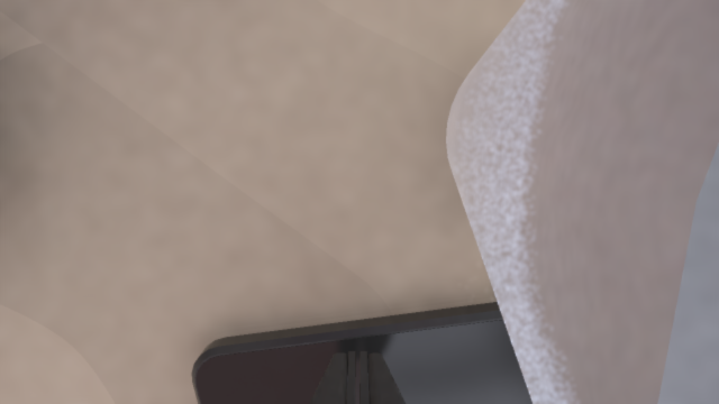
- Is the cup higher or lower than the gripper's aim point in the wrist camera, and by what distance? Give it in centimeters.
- 6.2 cm up
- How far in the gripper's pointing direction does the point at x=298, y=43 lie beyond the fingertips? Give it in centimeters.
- 1.5 cm
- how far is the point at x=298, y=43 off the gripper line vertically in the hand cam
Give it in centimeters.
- 8.1 cm up
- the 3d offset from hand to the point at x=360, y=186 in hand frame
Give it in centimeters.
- 0.1 cm to the right; 4.5 cm up; 1.4 cm forward
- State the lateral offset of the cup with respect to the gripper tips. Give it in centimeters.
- 0.8 cm to the right
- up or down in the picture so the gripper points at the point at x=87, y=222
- up
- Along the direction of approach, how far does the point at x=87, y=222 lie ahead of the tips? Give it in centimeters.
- 1.8 cm
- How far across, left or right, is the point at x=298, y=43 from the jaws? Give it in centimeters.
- 1.5 cm to the left
